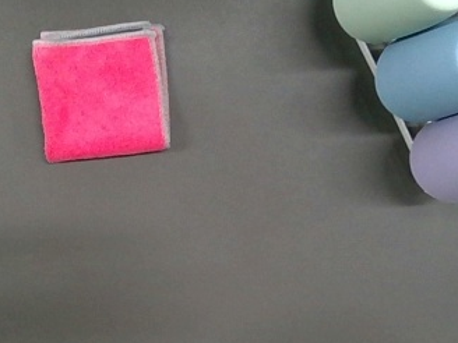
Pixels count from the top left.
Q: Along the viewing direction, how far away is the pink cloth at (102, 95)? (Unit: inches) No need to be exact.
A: Somewhere near 20in.
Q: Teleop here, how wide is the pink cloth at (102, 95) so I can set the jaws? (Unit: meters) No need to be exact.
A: My estimate is 0.12m.
